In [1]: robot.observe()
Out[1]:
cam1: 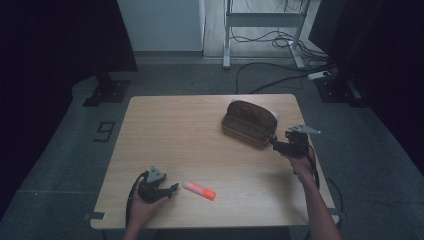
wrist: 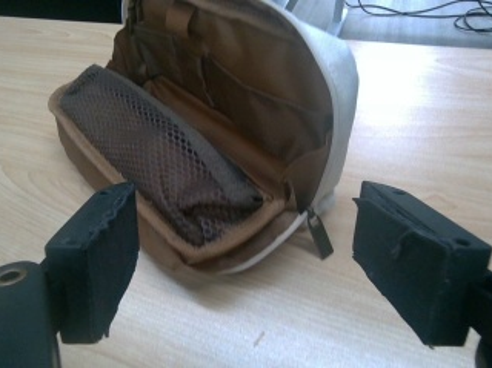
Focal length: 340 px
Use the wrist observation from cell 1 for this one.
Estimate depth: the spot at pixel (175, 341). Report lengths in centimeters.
Approx. 17 centimetres.

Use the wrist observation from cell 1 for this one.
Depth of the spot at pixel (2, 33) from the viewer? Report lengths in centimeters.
Approx. 45 centimetres.

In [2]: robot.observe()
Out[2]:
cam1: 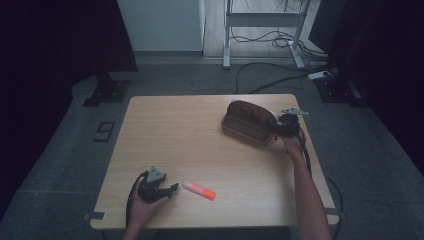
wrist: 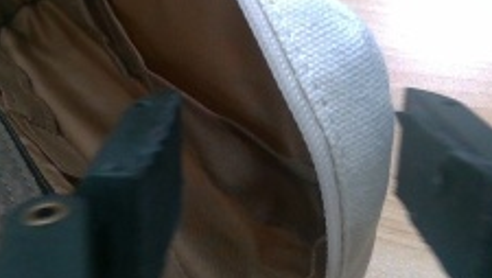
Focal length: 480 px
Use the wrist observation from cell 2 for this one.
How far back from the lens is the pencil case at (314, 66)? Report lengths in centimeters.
Approx. 7 centimetres.

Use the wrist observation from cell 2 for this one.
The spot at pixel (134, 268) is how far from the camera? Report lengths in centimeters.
Approx. 7 centimetres.

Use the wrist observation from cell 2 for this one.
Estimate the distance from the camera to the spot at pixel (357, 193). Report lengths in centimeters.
Approx. 7 centimetres.

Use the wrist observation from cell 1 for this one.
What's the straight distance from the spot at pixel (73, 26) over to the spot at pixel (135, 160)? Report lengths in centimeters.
Approx. 37 centimetres.

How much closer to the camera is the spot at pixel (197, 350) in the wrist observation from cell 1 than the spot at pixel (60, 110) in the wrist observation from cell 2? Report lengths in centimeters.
3 centimetres.

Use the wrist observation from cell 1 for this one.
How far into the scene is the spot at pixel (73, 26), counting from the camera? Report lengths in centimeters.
Approx. 45 centimetres.

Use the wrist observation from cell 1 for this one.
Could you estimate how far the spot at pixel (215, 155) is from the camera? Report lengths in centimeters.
Approx. 18 centimetres.

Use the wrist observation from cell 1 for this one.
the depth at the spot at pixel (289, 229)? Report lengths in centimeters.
Approx. 18 centimetres.

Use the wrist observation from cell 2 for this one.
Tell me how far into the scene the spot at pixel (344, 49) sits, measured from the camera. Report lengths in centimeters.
Approx. 7 centimetres.

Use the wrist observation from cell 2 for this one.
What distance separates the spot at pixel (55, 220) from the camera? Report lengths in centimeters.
Approx. 7 centimetres.

